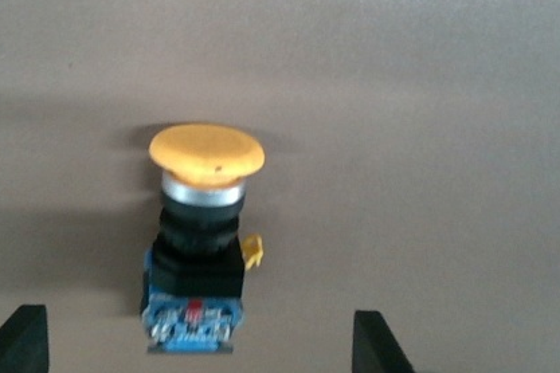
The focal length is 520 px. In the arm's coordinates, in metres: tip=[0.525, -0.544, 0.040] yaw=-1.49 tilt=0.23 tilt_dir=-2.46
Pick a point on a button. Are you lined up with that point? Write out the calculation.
Button: pixel (200, 235)
Spot straight below the gripper: (197, 307)
Gap right in the picture ≈ 0.002 m
Gap up in the picture ≈ 0.028 m
Picture right, in the arm's axes = (cos(yaw), sin(yaw)) = (cos(-1.49), sin(-1.49)) = (0.081, -0.997)
Picture up, in the arm's axes = (-sin(yaw), cos(yaw)) = (0.997, 0.081)
Move = gap right × picture right + gap up × picture up = 0.002 × (0.081, -0.997) + 0.028 × (0.997, 0.081) = (0.028, 0.000) m
Target = tip + move = (0.525, -0.544) + (0.028, 0.000) = (0.553, -0.544) m
Length of the move = √(0.028² + 0.000²) = 0.028 m
Lined up (within 0.02 m)? 0.028 ≥ 0.02, so no
